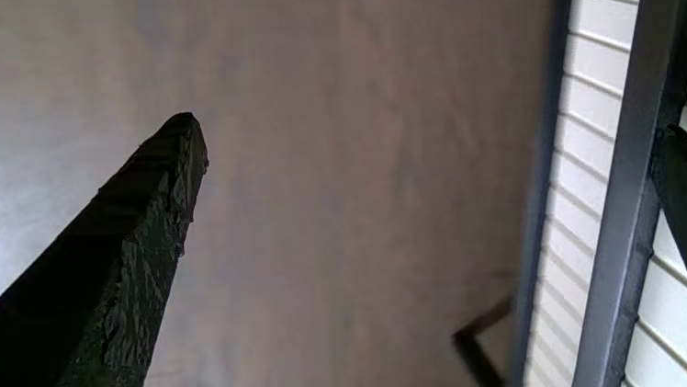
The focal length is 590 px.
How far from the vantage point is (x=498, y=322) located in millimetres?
493

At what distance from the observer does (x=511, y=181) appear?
43.2 centimetres

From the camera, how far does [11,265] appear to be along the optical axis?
389mm

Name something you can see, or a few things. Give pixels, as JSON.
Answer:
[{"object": "dark bar handle", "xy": [630, 192]}]

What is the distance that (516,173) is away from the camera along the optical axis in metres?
0.430
